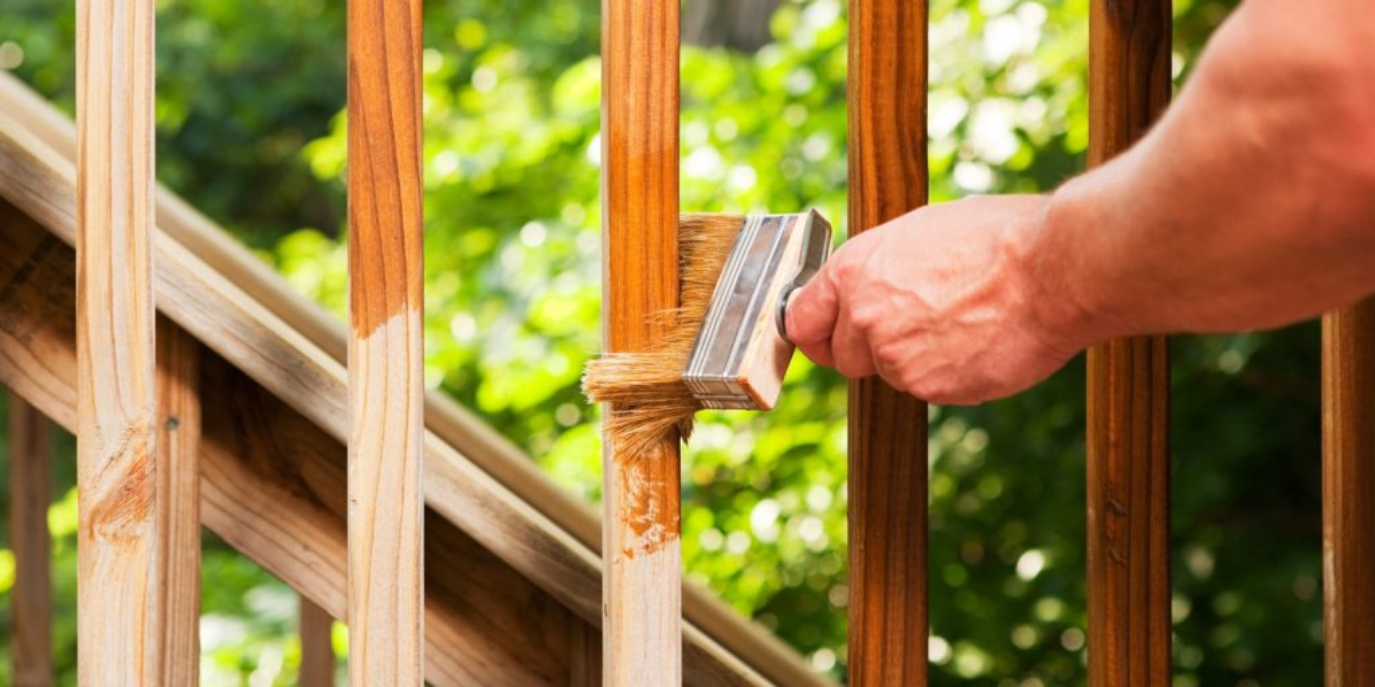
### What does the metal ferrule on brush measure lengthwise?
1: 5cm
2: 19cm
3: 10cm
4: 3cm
3

